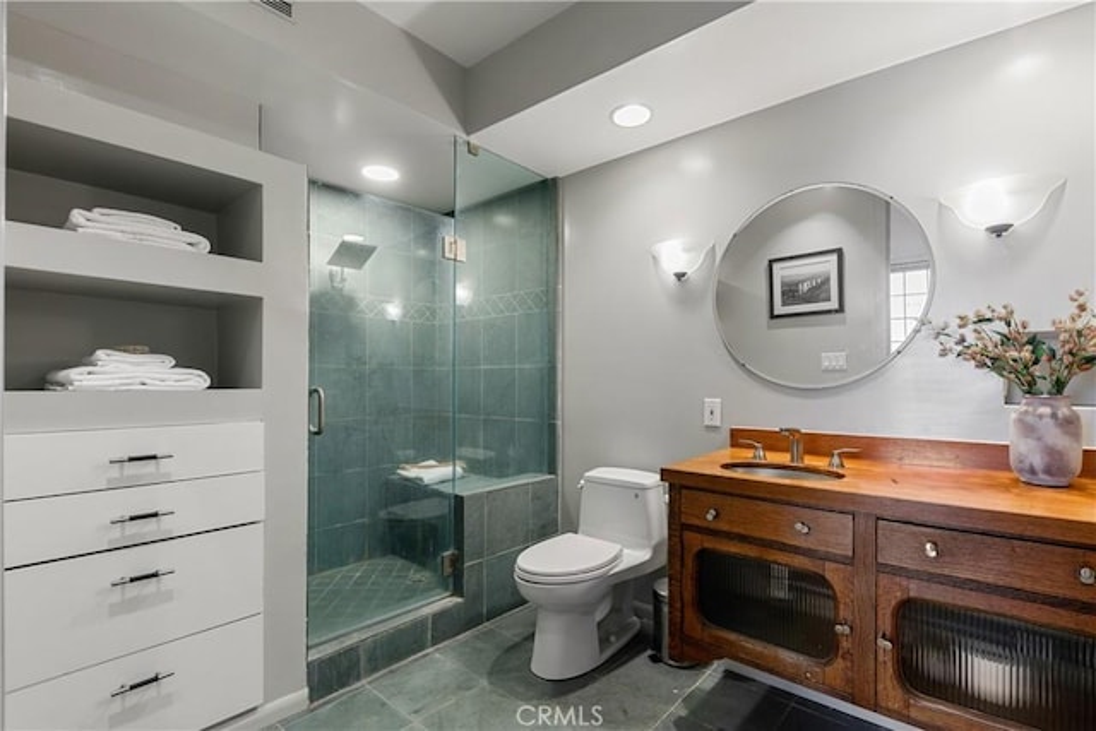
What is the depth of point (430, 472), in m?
2.828
